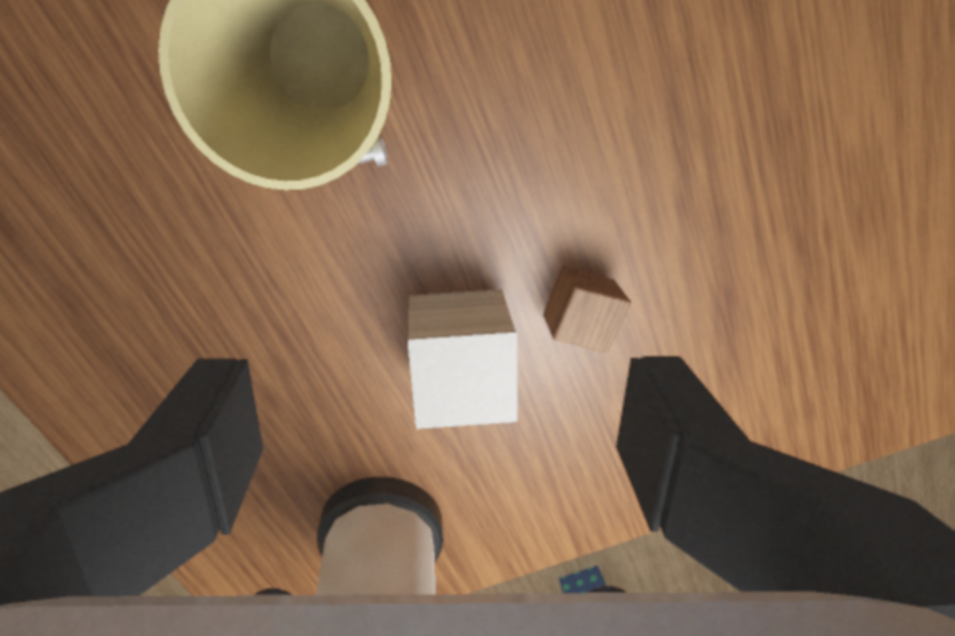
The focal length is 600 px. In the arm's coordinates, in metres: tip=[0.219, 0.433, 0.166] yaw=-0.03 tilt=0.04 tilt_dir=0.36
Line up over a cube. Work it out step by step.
Cube: pixel (585, 309)
Where the gripper would land: (425, 172)
Offset right in the picture ≈ 0.086 m
Offset up in the picture ≈ -0.069 m
Picture right, in the arm's axes = (cos(yaw), sin(yaw)) = (cos(-0.03), sin(-0.03)) = (1.000, -0.030)
Picture up, in the arm's axes = (-sin(yaw), cos(yaw)) = (0.030, 1.000)
Move = offset right × picture right + offset up × picture up = 0.086 × (1.000, -0.030) + (-0.069) × (0.030, 1.000) = (0.084, -0.072) m
Target = tip + move = (0.219, 0.433) + (0.084, -0.072) = (0.303, 0.361) m
Length of the move = √(0.084² + (-0.072)²) = 0.111 m
Already lined up (within 0.02 m)? 0.111 ≥ 0.02, so no
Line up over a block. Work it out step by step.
Block: pixel (462, 358)
Where the gripper would land: (425, 172)
Offset right in the picture ≈ 0.018 m
Offset up in the picture ≈ -0.086 m
Picture right, in the arm's axes = (cos(yaw), sin(yaw)) = (cos(-0.03), sin(-0.03)) = (1.000, -0.030)
Picture up, in the arm's axes = (-sin(yaw), cos(yaw)) = (0.030, 1.000)
Move = offset right × picture right + offset up × picture up = 0.018 × (1.000, -0.030) + (-0.086) × (0.030, 1.000) = (0.015, -0.087) m
Target = tip + move = (0.219, 0.433) + (0.015, -0.087) = (0.234, 0.346) m
Length of the move = √(0.015² + (-0.087)²) = 0.088 m
Already lined up (within 0.02 m)? 0.088 ≥ 0.02, so no
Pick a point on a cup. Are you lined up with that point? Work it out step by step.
Cup: pixel (274, 66)
Where the gripper would land: (425, 172)
Offset right in the picture ≈ -0.074 m
Offset up in the picture ≈ 0.054 m
Picture right, in the arm's axes = (cos(yaw), sin(yaw)) = (cos(-0.03), sin(-0.03)) = (1.000, -0.030)
Picture up, in the arm's axes = (-sin(yaw), cos(yaw)) = (0.030, 1.000)
Move = offset right × picture right + offset up × picture up = -0.074 × (1.000, -0.030) + 0.054 × (0.030, 1.000) = (-0.072, 0.056) m
Target = tip + move = (0.219, 0.433) + (-0.072, 0.056) = (0.147, 0.489) m
Length of the move = √((-0.072)² + 0.056²) = 0.091 m
Lined up (within 0.02 m)? 0.091 ≥ 0.02, so no
